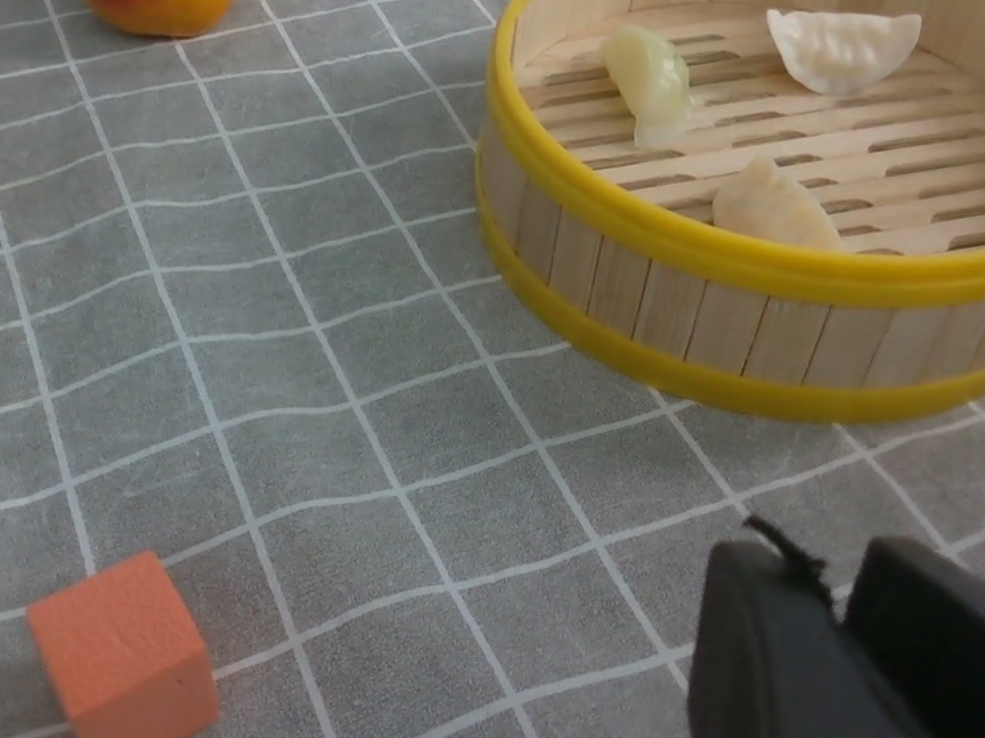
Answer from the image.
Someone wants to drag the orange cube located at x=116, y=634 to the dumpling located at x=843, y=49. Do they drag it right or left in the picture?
right
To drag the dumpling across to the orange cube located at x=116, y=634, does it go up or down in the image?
down
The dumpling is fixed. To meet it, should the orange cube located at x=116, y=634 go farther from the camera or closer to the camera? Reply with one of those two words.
farther
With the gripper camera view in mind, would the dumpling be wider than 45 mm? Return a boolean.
False
